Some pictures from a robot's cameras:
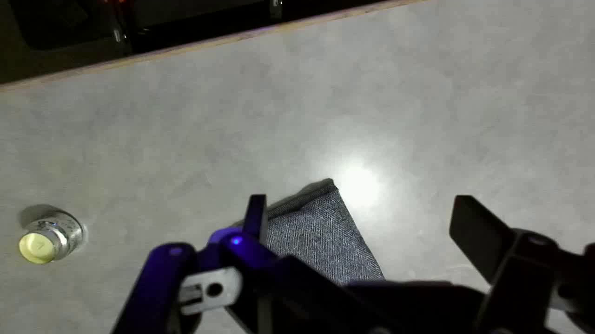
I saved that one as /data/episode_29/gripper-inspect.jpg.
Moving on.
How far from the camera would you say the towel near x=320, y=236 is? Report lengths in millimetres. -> approximately 593 millimeters
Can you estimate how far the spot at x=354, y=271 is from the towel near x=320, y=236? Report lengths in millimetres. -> approximately 96 millimeters
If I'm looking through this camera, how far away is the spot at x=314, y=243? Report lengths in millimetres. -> approximately 599 millimeters
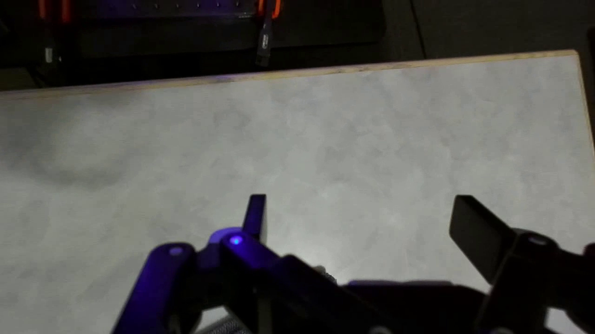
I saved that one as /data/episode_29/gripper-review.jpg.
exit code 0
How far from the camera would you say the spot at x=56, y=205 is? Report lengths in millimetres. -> approximately 370 millimeters
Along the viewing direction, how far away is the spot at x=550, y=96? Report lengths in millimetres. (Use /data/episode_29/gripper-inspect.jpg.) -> approximately 581 millimeters
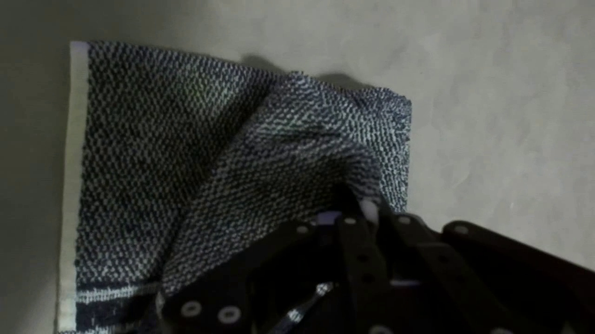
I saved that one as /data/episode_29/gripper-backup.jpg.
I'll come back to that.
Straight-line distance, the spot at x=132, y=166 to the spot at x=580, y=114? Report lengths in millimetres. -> approximately 519 millimeters
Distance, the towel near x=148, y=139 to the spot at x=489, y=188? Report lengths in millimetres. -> approximately 322 millimeters
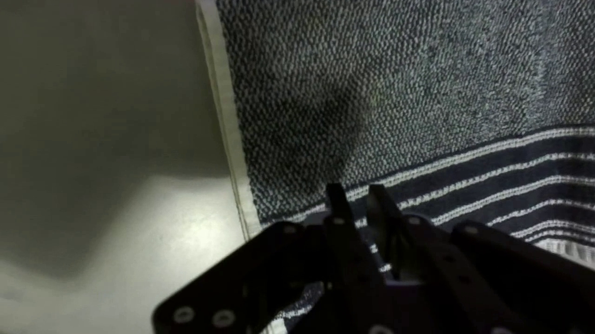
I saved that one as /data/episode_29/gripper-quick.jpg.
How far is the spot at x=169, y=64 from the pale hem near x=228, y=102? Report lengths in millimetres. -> approximately 31 millimeters
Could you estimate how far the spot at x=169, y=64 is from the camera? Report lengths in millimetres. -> approximately 157 millimeters
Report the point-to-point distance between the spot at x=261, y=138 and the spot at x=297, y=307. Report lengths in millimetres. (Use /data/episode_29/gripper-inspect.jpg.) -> approximately 501 millimeters
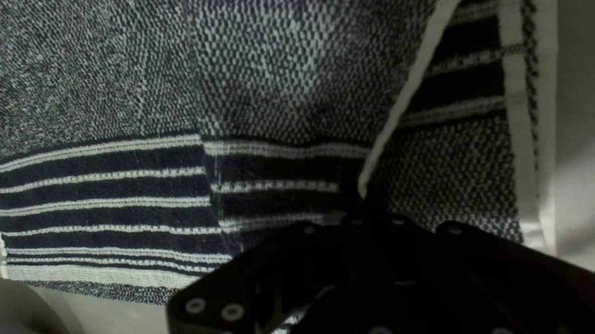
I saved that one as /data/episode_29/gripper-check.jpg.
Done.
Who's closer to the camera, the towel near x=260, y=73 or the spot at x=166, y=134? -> the towel near x=260, y=73
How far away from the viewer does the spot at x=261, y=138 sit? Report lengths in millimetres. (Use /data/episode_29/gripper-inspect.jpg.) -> approximately 572 millimeters
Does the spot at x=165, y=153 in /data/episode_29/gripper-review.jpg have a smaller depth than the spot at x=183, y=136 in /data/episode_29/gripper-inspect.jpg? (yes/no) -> yes
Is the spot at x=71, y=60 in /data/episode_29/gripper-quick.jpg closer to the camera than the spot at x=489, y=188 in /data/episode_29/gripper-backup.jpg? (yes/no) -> yes
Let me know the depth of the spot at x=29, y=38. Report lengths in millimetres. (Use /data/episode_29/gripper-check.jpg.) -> approximately 232 millimeters
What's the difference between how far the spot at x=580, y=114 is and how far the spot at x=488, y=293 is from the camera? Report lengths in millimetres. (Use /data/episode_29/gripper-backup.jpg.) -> approximately 352 millimeters
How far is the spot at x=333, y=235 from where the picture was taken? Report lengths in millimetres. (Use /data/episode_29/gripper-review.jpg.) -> approximately 455 millimeters
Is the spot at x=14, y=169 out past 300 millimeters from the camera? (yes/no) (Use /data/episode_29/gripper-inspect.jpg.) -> yes
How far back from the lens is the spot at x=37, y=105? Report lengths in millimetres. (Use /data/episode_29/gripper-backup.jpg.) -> approximately 160 millimeters
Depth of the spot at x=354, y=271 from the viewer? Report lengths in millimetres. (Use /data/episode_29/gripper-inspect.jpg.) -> approximately 619 millimeters
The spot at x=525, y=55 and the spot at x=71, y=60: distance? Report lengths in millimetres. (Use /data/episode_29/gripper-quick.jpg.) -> approximately 281 millimeters
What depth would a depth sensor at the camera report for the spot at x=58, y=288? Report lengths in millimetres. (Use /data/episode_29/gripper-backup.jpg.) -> approximately 161 millimeters
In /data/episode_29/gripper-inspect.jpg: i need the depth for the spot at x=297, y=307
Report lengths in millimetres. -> approximately 82 millimeters
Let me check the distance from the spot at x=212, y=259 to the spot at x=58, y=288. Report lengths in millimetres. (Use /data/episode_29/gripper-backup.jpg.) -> approximately 73 millimeters
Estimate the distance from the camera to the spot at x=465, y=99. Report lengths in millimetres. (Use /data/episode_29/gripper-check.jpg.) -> approximately 150 millimeters
